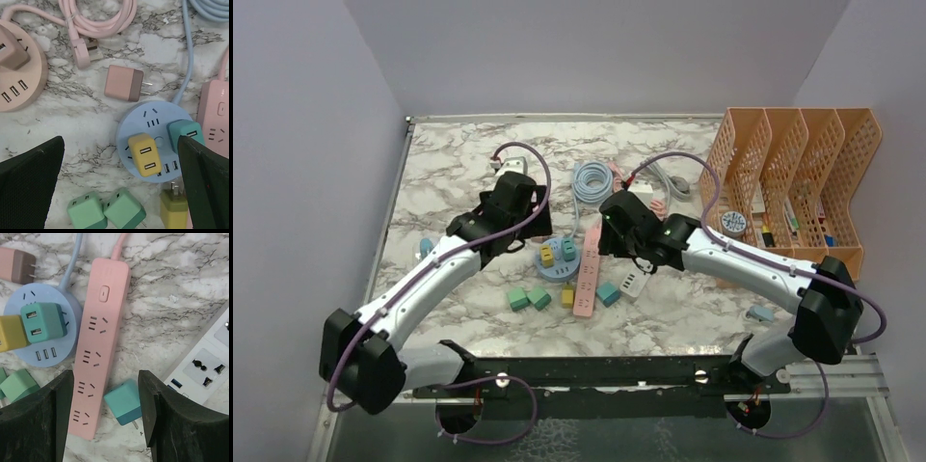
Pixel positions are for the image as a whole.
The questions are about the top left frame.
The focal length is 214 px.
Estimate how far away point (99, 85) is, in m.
0.29
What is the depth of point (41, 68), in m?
0.25
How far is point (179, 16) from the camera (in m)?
0.30
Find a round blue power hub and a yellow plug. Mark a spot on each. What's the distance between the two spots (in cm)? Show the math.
Round blue power hub: at (151, 118), depth ~ 27.4 cm
Yellow plug: at (144, 155), depth ~ 22.9 cm
Gap across the image ~ 4.0 cm
Depth gap = 27.4 - 22.9 = 4.5 cm
Total distance = sqrt(gap across the image**2 + depth gap**2) = sqrt(4.0**2 + 4.5**2) = 6.0 cm
